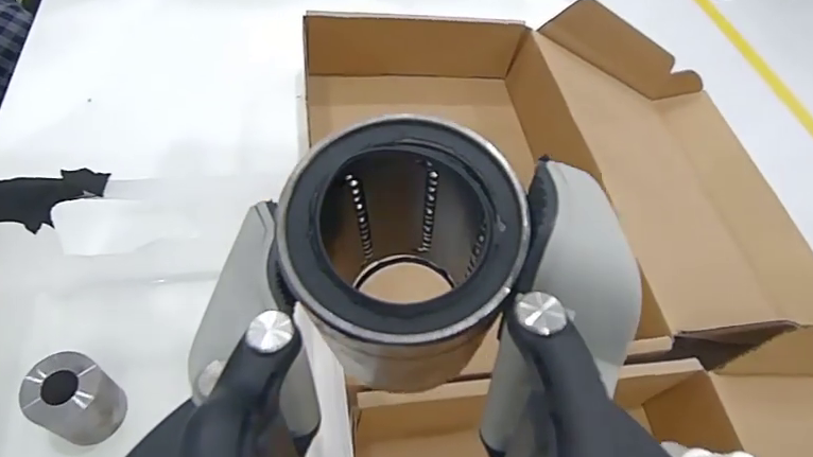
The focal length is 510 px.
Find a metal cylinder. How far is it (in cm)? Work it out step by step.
Pixel: (70, 397)
Edge pixels: (29, 371), (121, 424)
Span in pixels = sqrt((121 - 29)**2 + (424 - 371)**2) = 106 px
True span ~ 5.8 cm
Distance from the camera = focal length * true span / span in pixels = 510 * 5.8 / 106 = 27.9 cm
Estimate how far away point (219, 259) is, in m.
0.349
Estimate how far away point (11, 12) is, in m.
0.607
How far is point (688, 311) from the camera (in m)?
0.334
